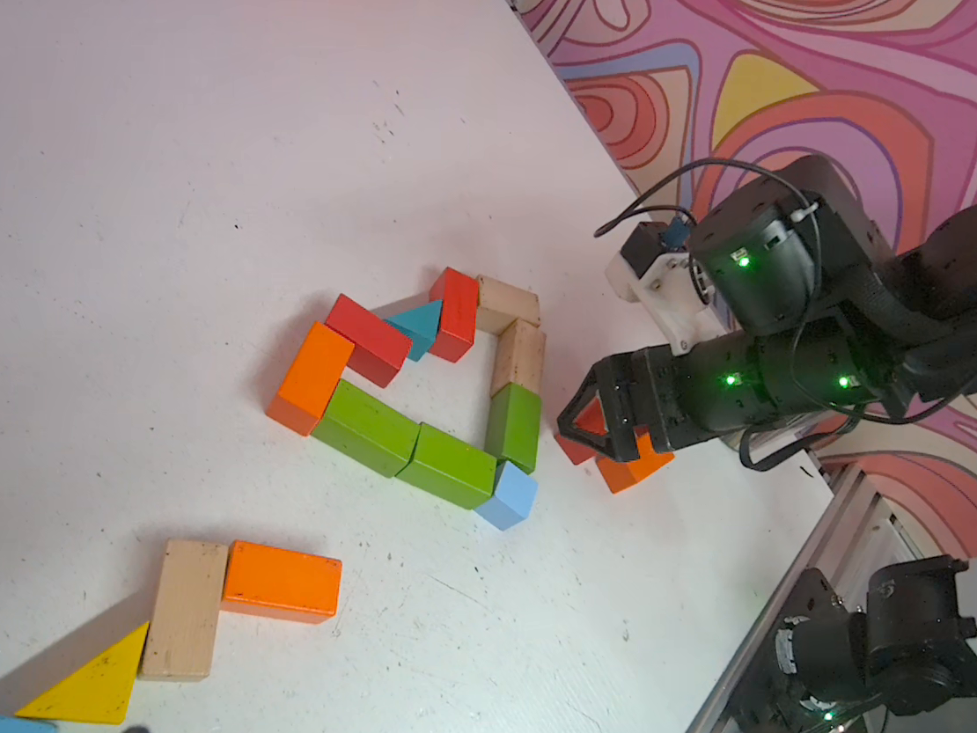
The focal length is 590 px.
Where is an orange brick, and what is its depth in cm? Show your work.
Pixel: (320, 362)
Edges: (287, 426), (337, 333)
Apparent span = √((337 - 287)² + (426 - 333)²) = 106 px
Real span ≈ 6.5 cm
Distance from the camera = focal length · real span / apparent span = 590 · 6.5 / 106 = 36.2 cm
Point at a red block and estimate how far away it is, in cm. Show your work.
Pixel: (379, 340)
Edges: (327, 318), (401, 366)
Apparent span = √((401 - 327)² + (366 - 318)²) = 88 px
Real span ≈ 5.8 cm
Distance from the camera = focal length · real span / apparent span = 590 · 5.8 / 88 = 38.9 cm
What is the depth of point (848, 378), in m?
0.32
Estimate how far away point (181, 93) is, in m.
0.44
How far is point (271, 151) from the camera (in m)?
0.46
